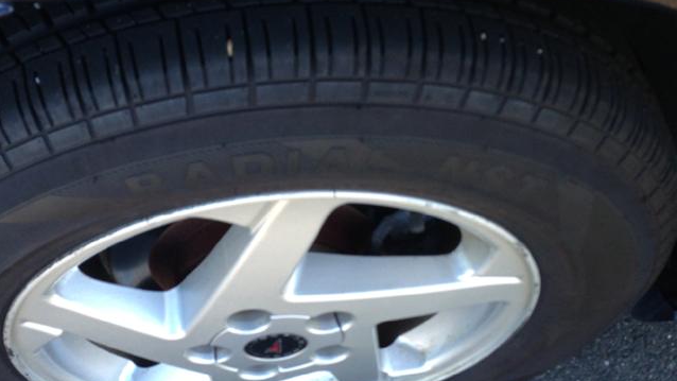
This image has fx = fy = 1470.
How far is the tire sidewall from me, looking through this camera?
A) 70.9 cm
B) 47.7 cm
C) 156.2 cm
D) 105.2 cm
D
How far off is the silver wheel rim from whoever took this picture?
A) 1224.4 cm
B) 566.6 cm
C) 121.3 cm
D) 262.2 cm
C
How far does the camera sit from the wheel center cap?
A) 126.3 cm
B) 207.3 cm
A
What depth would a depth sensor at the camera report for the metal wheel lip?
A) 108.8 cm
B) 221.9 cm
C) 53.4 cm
A
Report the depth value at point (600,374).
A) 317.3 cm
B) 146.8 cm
B
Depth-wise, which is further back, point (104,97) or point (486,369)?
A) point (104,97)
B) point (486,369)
B
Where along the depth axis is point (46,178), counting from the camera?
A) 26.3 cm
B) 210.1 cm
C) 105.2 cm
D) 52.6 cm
C
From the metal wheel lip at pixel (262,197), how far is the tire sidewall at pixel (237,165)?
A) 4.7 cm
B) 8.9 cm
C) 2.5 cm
A
